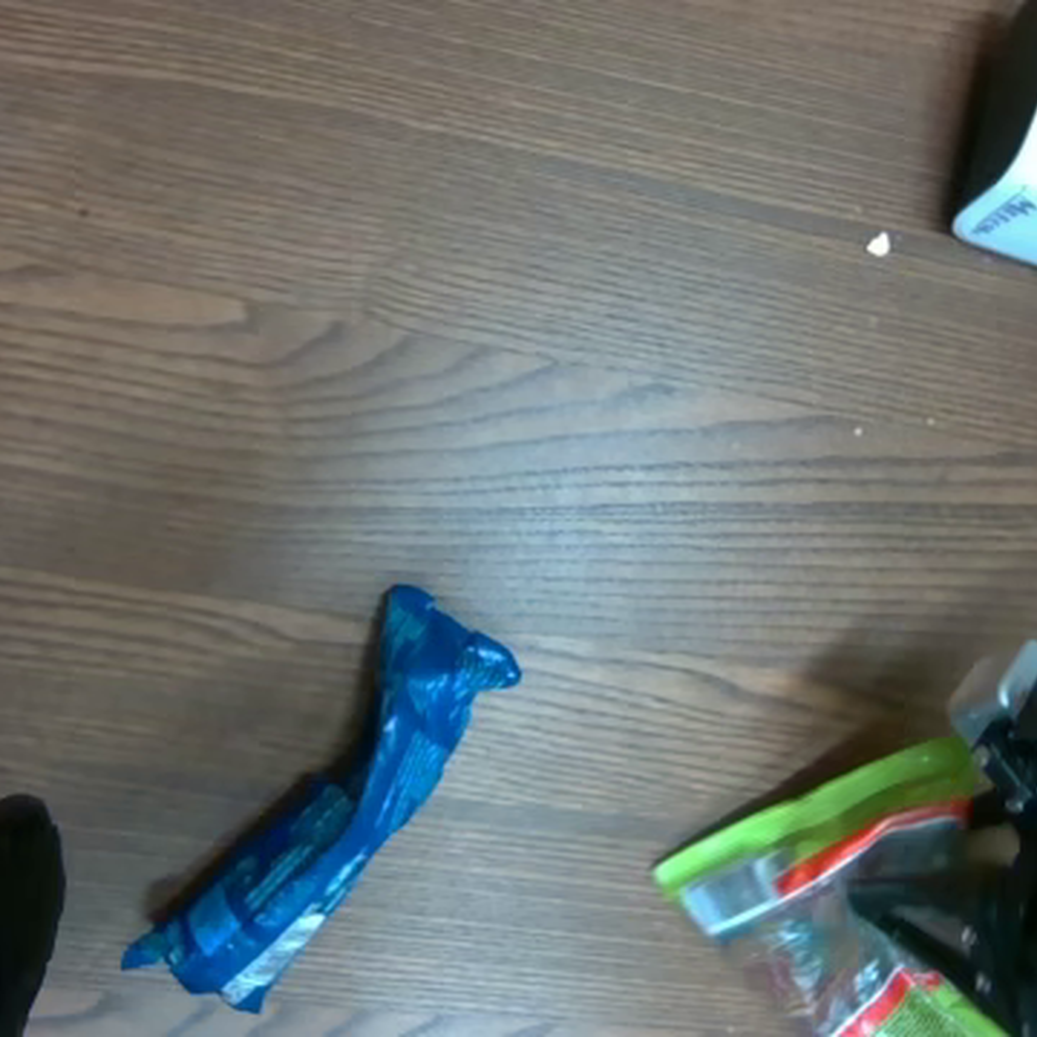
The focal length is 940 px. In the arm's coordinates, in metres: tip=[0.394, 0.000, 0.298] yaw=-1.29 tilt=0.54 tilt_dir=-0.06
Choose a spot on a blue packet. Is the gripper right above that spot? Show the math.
Blue packet: pixel (231, 937)
Where the gripper would land: (402, 640)
Offset right in the image ≈ -0.061 m
Offset up in the image ≈ -0.108 m
Image right, in the arm's axes = (cos(yaw), sin(yaw)) = (cos(-1.29), sin(-1.29)) = (0.277, -0.961)
Image up, in the arm's axes = (-sin(yaw), cos(yaw)) = (0.961, 0.277)
Move = offset right × image right + offset up × image up = -0.061 × (0.277, -0.961) + (-0.108) × (0.961, 0.277) = (-0.121, 0.029) m
New position = tip + move = (0.394, 0.000) + (-0.121, 0.029) = (0.273, 0.029) m
Length of the move = √((-0.121)² + 0.029²) = 0.124 m
Lined up (within 0.02 m)? 0.124 ≥ 0.02, so no
